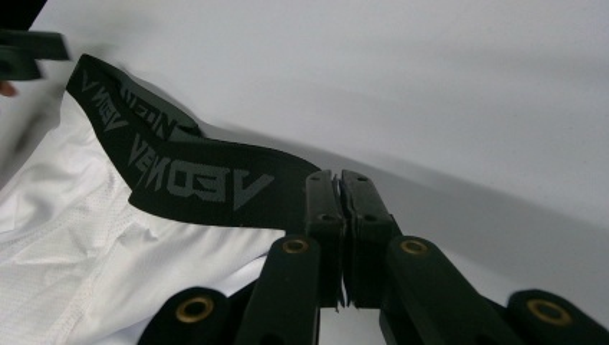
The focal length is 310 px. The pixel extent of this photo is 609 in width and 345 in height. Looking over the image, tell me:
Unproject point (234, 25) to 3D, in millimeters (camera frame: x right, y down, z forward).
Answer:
(-51, -110, 231)

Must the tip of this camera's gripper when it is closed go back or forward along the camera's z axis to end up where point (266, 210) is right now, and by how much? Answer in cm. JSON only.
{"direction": "forward", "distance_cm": 5.3}

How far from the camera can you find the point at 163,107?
0.234m

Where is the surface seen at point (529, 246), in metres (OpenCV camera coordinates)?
(0.082, 0.027, 0.113)

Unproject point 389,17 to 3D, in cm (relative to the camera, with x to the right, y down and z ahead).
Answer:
(4.8, -8.6, 17.2)

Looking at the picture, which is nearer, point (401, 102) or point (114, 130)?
point (401, 102)

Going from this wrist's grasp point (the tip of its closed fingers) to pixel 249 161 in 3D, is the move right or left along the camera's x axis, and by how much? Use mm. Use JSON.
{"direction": "left", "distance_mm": 40}

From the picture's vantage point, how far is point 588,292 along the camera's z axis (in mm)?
102

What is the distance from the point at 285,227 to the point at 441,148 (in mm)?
83

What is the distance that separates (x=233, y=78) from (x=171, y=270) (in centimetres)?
13.0

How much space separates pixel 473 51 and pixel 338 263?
127 millimetres

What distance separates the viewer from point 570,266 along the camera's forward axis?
0.106 meters

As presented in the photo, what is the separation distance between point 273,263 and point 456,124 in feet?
0.366

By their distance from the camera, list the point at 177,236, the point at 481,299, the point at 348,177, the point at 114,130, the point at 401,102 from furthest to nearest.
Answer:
1. the point at 114,130
2. the point at 177,236
3. the point at 401,102
4. the point at 348,177
5. the point at 481,299

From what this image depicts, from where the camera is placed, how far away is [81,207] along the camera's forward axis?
0.775 feet

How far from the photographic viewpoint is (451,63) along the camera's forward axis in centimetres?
14.8

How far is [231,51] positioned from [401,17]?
0.118 meters

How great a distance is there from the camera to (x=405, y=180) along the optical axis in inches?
5.53

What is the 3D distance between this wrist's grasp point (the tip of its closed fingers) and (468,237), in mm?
60

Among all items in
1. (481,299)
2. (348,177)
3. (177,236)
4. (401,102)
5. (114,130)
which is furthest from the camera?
(114,130)

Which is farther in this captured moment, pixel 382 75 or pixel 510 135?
pixel 382 75

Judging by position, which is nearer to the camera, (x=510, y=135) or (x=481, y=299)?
(x=481, y=299)

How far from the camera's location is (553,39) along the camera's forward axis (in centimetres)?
13.2

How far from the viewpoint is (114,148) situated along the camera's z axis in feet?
0.780

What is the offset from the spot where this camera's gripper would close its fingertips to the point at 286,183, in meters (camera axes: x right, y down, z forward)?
(-0.018, -0.003, 0.053)

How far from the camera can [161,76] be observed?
0.834ft
